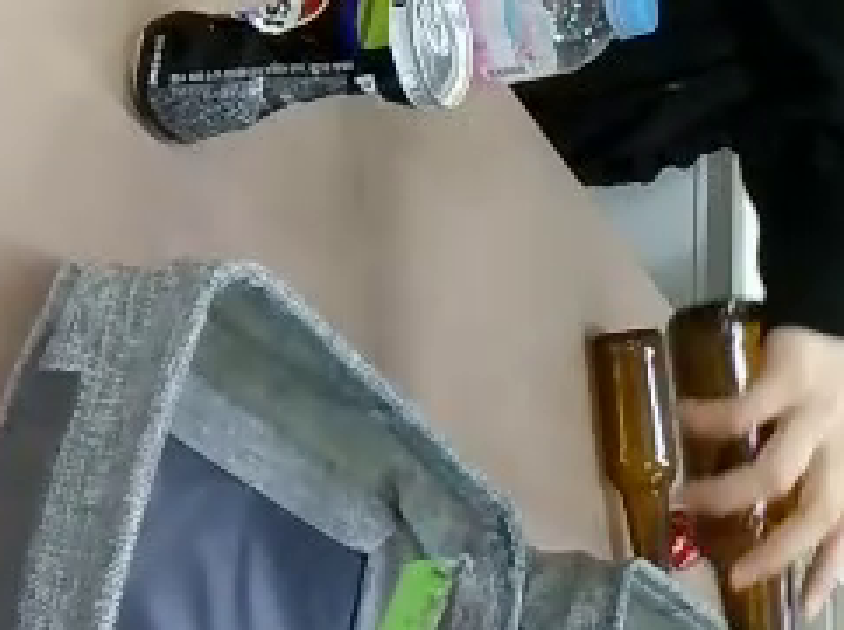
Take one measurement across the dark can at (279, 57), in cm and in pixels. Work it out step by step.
Physical size ≈ 13.9 cm
Edges: (135, 77), (472, 32)
Apparent size = √((472 - 135)² + (77 - 32)²) = 340 px
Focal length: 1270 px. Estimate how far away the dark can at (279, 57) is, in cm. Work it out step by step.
Depth = focal length × physical size / apparent size = 1270 × 13.9 / 340 = 51.9 cm
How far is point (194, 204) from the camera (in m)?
0.529
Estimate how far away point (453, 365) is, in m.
0.737
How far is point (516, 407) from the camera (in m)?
0.811
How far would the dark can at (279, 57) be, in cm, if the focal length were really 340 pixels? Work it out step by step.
Depth = focal length × physical size / apparent size = 340 × 13.9 / 340 = 13.9 cm
